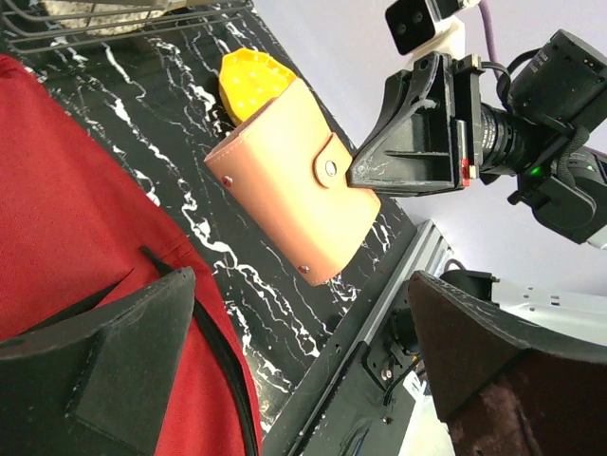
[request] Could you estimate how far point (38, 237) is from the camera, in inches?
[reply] Roughly 9.1 inches
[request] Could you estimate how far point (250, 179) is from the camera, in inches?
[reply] Roughly 7.9 inches
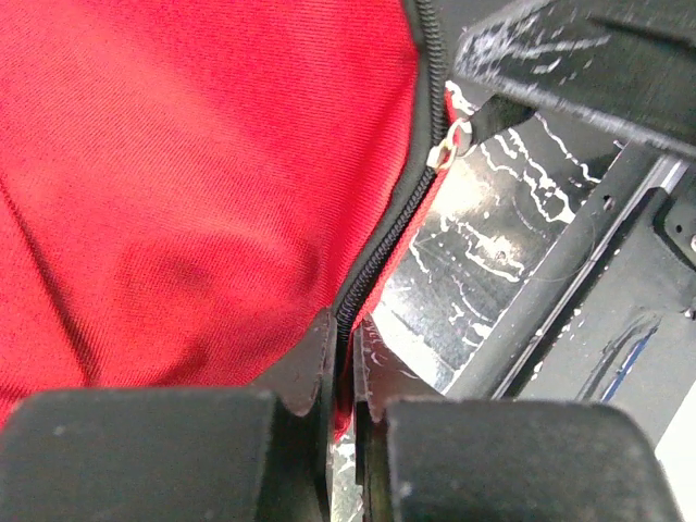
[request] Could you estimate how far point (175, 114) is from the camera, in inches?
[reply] Roughly 5.6 inches
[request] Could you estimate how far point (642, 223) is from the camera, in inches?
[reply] Roughly 12.4 inches
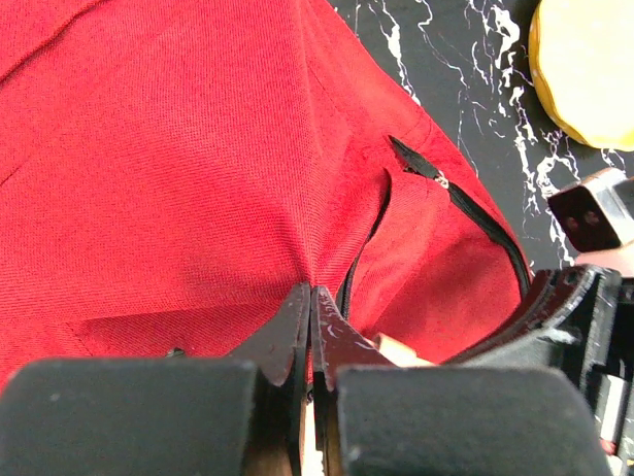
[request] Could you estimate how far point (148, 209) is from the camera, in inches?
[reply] Roughly 6.6 inches
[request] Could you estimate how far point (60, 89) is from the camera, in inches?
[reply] Roughly 7.0 inches
